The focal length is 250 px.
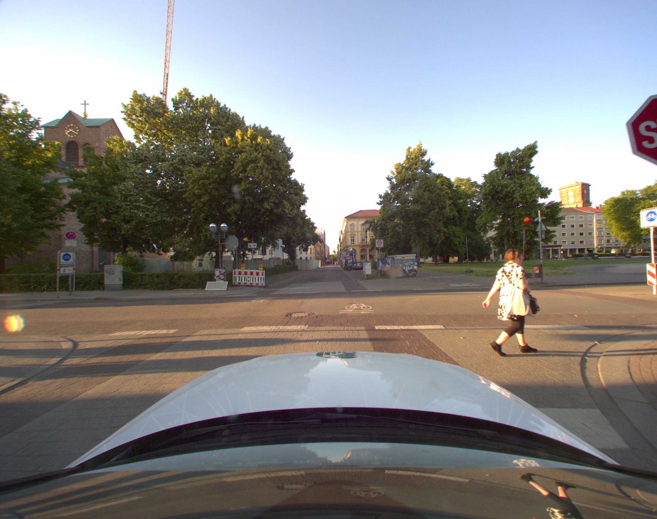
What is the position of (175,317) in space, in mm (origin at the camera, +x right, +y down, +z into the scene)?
(-4391, 1632, 6852)

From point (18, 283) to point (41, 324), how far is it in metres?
12.5

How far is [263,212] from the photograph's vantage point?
17337 millimetres

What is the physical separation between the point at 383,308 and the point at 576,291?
8384 mm

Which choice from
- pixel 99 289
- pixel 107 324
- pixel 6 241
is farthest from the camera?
pixel 6 241

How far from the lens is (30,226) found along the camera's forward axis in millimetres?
16606

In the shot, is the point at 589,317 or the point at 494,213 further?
the point at 494,213

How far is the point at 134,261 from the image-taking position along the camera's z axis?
18065mm

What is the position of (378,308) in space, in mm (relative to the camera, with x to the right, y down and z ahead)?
(1290, 1425, 7025)

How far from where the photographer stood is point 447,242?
3602 cm

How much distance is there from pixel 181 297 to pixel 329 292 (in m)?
7.09

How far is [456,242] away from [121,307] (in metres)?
36.6

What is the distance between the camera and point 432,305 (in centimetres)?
736

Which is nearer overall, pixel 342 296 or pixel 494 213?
pixel 342 296

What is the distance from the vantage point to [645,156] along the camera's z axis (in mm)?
2806

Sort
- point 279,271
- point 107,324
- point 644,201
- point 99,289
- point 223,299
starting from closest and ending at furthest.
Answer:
point 107,324
point 223,299
point 99,289
point 279,271
point 644,201

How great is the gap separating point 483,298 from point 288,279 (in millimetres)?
19531

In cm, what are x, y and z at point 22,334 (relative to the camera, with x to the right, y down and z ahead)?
(-715, 174, 565)

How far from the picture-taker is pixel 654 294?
8.24m

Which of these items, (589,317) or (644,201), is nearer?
(589,317)

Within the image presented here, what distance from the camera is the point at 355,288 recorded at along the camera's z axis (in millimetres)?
12340

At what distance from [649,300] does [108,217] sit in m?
50.5

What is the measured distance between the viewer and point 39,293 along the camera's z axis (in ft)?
44.9
